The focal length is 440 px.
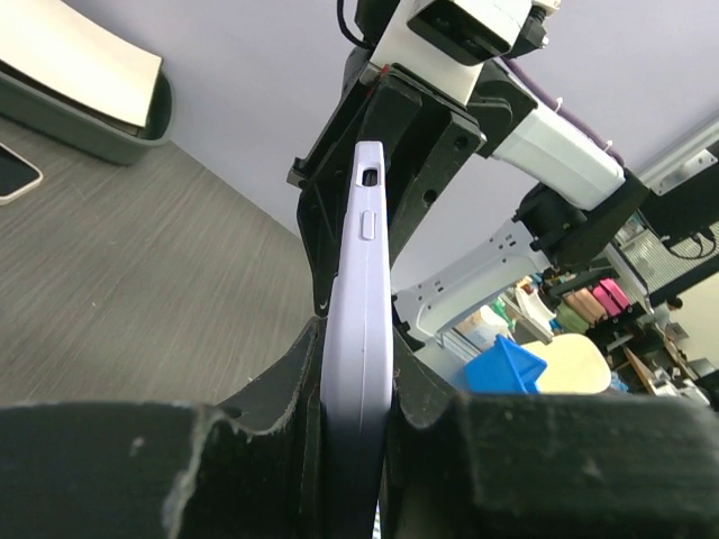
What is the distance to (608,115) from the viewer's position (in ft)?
2.421

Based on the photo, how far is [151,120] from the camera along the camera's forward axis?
0.659m

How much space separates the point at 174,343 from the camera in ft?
1.630

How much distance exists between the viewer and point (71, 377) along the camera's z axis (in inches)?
15.58

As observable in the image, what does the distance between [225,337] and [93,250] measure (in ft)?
0.589

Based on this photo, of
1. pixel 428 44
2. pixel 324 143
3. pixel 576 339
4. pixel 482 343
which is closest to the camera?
pixel 428 44

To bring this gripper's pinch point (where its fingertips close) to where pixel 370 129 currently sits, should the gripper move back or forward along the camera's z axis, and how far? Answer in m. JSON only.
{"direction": "forward", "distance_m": 0.072}

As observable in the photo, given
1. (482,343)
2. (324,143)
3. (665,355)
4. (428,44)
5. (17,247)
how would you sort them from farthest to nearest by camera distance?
(665,355), (482,343), (17,247), (324,143), (428,44)

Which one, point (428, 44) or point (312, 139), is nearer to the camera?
point (428, 44)

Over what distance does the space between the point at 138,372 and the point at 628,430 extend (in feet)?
1.601

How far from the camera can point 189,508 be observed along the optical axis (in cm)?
3.0

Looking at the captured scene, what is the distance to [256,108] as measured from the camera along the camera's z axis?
760 millimetres

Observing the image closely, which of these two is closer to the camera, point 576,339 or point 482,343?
point 482,343

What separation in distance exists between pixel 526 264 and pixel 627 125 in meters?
0.422

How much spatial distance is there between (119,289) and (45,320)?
0.285 feet

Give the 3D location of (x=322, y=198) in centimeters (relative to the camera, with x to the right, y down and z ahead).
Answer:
(-2.2, -4.3, 25.5)

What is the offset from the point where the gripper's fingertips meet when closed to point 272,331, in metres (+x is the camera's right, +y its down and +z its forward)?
(-0.121, 0.066, 0.474)

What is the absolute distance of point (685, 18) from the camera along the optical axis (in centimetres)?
65.5

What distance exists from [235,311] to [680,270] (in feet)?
15.443

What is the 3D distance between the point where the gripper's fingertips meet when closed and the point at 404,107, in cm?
12.3

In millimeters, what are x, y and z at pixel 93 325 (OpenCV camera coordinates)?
(-270, 54, 442)

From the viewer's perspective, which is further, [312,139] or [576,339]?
[576,339]

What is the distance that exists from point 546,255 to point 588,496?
0.518 m

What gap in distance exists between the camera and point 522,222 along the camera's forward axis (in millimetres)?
530

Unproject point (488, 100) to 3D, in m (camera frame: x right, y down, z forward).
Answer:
(0.090, -0.120, 0.308)

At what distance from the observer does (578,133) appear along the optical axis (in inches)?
15.64

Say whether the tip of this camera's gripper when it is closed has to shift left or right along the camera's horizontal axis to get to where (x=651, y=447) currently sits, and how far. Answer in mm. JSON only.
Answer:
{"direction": "right", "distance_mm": 25}
